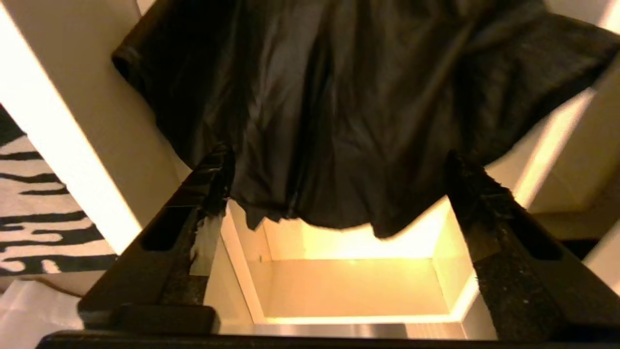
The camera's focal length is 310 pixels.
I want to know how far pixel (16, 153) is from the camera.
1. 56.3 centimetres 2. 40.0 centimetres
1
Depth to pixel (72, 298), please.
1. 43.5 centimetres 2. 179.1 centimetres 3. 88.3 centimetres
3
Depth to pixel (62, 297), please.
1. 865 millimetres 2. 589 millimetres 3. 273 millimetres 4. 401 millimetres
1
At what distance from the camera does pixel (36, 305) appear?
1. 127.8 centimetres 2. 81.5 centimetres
2
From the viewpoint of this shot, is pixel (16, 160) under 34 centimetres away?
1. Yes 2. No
2
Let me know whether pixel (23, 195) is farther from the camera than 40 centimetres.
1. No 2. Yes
2
